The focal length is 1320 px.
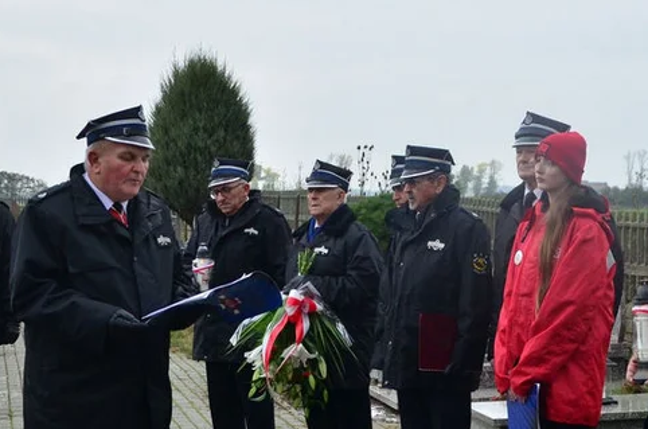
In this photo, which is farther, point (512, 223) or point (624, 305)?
point (624, 305)

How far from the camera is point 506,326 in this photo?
680cm

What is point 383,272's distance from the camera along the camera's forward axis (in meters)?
8.81

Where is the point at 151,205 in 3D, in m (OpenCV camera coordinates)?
(-0.81, -0.04, 6.26)

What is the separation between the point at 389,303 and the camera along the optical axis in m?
8.47

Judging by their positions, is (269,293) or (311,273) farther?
(311,273)

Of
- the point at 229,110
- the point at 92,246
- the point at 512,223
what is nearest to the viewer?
the point at 92,246

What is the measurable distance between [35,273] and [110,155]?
603mm

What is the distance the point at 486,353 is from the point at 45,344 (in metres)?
3.10

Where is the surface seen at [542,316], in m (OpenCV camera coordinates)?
(1.07, 0.50, 6.39)

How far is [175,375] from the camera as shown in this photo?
637 inches

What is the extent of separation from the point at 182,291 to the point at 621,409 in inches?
189

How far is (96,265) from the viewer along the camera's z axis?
582 cm

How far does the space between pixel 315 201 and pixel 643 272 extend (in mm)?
7042

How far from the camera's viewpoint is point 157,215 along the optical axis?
6.28 metres

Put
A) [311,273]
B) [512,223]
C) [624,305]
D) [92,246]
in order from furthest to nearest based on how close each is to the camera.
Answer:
[624,305] > [311,273] > [512,223] > [92,246]

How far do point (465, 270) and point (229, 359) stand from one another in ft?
8.15

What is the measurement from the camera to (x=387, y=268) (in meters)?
8.61

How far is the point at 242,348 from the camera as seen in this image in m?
9.13

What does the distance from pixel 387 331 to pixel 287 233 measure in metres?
1.75

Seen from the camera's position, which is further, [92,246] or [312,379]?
[312,379]

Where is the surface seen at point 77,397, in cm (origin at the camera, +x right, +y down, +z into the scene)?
(-106, 79, 577)

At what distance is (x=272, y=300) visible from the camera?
261 inches
